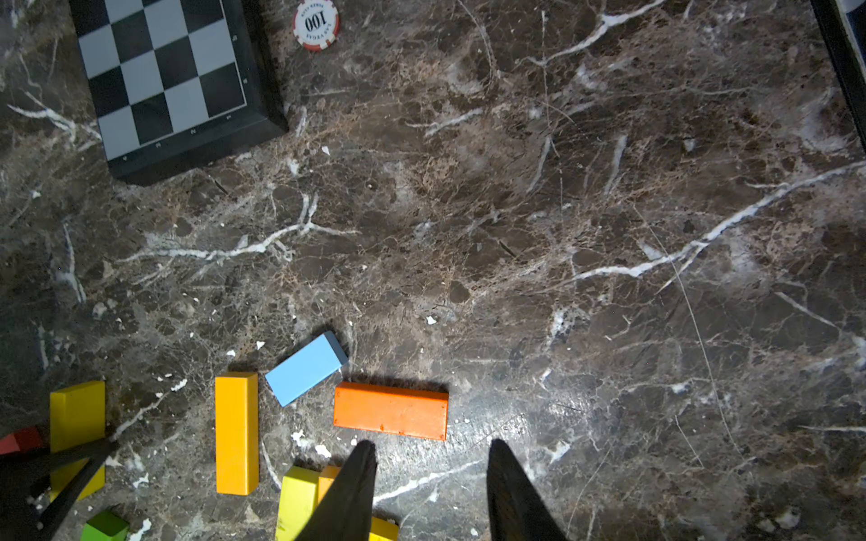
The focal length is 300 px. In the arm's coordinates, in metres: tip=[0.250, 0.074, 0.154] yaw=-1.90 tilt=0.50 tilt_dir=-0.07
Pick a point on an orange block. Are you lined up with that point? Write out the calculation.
Orange block: pixel (391, 411)
Going straight down, the gripper lands at: (455, 349)
Gap right in the picture ~ -0.048 m
Gap up in the picture ~ -0.043 m
Picture right, in the arm's axes = (cos(yaw), sin(yaw)) = (cos(-1.90), sin(-1.90)) = (-0.323, -0.946)
Picture up, in the arm's axes = (-sin(yaw), cos(yaw)) = (0.946, -0.323)
Move = gap right * picture right + gap up * picture up = -0.048 * (-0.323, -0.946) + (-0.043) * (0.946, -0.323) = (-0.025, 0.059) m
New position = tip + move = (0.250, 0.074) + (-0.025, 0.059) = (0.225, 0.133) m
Length of the move = sqrt((-0.025)**2 + 0.059**2) = 0.064 m
Lined up (within 0.02 m)? 0.064 >= 0.02, so no
